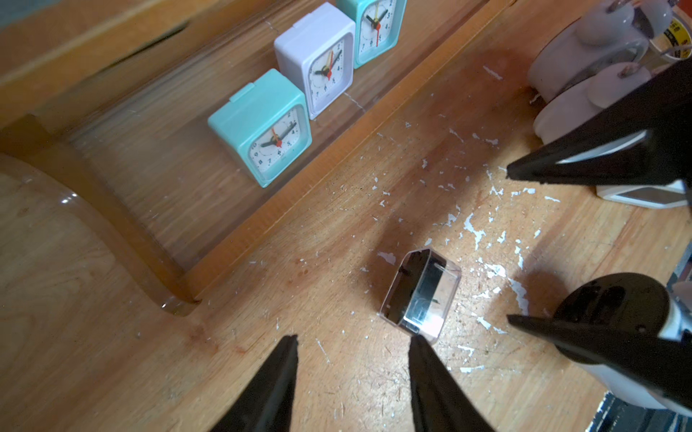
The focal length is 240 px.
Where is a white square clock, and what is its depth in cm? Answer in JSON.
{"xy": [313, 48], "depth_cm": 17.7}
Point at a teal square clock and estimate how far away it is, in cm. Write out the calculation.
Location: (260, 123)
Opposite edges: (234, 155), (302, 92)
Span in the image = √((302 − 234)² + (155 − 92)²) = 93 px
Actual span ≈ 6.1 cm
Distance from the camera = focal length × actual span / span in the image = 240 × 6.1 / 93 = 15.7 cm
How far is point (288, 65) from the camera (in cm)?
18.2
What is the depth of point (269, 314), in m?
0.20
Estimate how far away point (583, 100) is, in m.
0.22
